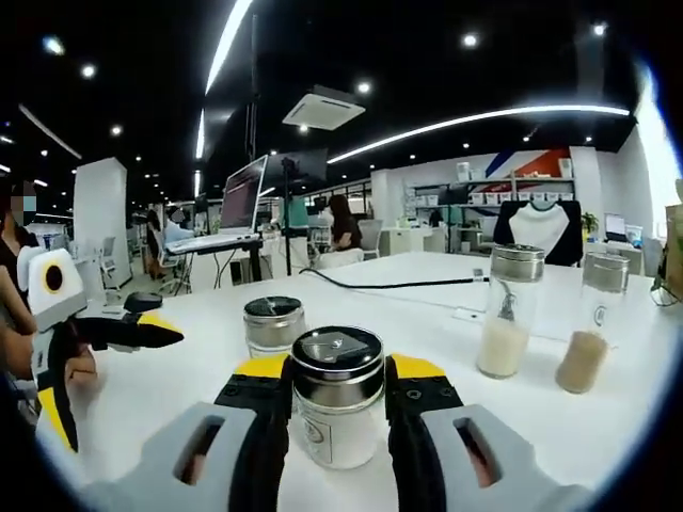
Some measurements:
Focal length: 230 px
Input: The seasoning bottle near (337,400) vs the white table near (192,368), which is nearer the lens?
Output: the seasoning bottle
